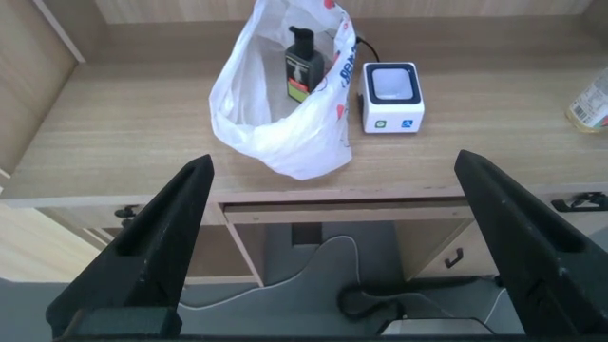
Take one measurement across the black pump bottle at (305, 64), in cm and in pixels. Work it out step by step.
Physical span ≈ 6.8 cm
Edge pixels: (285, 64), (324, 64)
Span in pixels = 324 - 285 = 39 px
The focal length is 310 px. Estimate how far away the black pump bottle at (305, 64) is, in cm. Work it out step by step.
Distance from the camera = focal length × physical span / span in pixels = 310 × 6.8 / 39 = 54.1 cm
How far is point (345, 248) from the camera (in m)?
1.180
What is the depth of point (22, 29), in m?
0.536
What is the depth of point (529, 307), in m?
0.086
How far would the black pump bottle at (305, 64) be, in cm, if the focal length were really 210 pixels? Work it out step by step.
Distance from the camera = focal length × physical span / span in pixels = 210 × 6.8 / 39 = 36.6 cm
